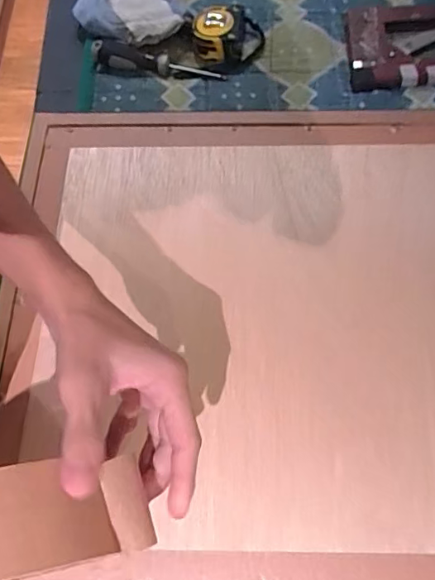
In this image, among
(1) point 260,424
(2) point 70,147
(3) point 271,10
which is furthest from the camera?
(3) point 271,10

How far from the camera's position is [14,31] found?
1.72m

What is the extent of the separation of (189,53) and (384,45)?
245mm

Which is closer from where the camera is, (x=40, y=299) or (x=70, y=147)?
(x=40, y=299)

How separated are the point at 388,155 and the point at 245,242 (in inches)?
7.65

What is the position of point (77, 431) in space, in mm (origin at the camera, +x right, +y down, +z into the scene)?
(-71, 71, 257)

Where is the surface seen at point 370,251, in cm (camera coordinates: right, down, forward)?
(16.3, -4.1, 53.1)

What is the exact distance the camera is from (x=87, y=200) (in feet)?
1.83

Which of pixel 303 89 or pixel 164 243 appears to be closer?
pixel 164 243

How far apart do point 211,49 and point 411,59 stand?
0.819ft

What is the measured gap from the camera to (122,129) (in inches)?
23.48

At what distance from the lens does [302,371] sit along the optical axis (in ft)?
1.61

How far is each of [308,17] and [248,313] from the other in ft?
1.42

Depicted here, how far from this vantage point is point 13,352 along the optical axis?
501 mm

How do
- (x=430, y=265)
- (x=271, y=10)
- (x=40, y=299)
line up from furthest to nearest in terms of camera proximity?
(x=271, y=10), (x=430, y=265), (x=40, y=299)

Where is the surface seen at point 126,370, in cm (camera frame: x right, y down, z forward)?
(-5.2, 4.5, 28.7)

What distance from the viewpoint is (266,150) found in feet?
1.87

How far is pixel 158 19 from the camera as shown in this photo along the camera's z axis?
0.62 m

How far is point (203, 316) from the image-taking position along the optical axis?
500 mm

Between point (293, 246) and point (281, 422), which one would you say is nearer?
point (281, 422)

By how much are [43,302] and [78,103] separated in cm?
42.5

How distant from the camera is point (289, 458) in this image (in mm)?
461

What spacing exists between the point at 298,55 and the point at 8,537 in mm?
610
